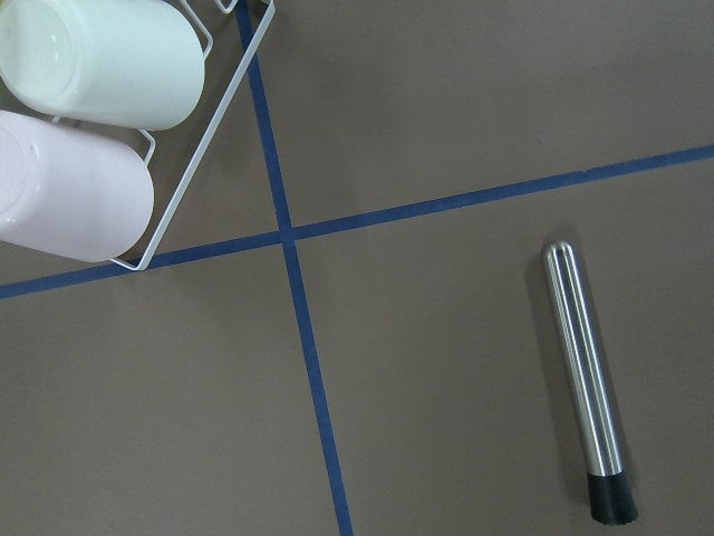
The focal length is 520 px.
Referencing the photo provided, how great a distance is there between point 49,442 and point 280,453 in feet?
0.566

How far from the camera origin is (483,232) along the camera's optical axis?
397 mm

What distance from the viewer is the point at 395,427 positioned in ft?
1.295

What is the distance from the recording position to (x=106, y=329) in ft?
1.274

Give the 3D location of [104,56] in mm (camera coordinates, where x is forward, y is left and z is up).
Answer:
(243, 119, 101)

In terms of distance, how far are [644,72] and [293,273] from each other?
12.29 inches

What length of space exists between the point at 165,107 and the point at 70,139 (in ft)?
0.186

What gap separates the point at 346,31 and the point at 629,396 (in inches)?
13.97

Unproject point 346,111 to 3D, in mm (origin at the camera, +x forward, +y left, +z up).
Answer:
(394, 8, 121)

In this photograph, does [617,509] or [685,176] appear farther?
[685,176]

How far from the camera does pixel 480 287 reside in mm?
397

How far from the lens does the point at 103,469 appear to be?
38.8cm

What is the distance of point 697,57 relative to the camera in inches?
15.83

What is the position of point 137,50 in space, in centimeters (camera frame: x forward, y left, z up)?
(25.9, 11.0, 11.0)

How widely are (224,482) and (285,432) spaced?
59 mm

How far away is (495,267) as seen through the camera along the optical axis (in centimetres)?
39.8

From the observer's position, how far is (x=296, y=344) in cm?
39.3

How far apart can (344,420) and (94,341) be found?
19.7 centimetres

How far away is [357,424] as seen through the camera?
0.394 metres
